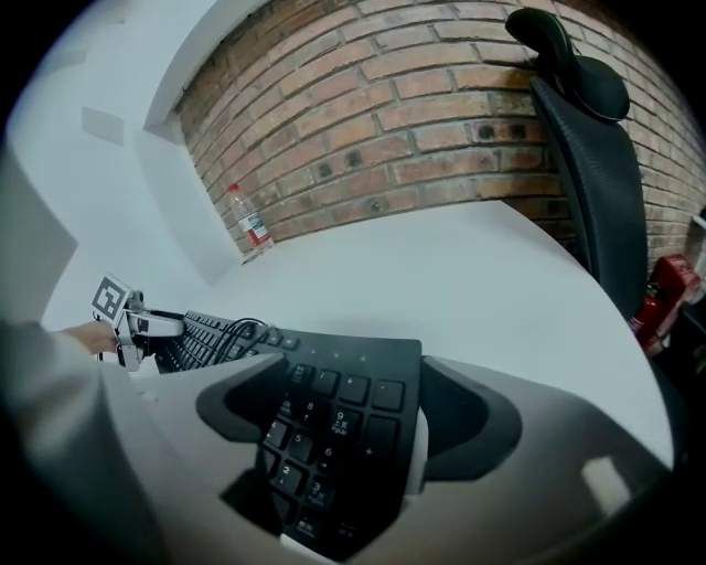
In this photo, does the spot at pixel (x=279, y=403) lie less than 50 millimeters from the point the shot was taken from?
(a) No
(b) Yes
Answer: a
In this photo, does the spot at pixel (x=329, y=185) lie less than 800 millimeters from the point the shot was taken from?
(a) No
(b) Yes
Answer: b
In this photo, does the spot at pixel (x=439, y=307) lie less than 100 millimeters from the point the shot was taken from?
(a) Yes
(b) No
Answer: b
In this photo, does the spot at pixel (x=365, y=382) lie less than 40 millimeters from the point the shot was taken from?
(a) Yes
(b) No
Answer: b
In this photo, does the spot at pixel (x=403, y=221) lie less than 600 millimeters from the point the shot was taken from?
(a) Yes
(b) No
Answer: a
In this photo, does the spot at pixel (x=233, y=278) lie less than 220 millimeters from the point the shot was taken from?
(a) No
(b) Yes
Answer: a
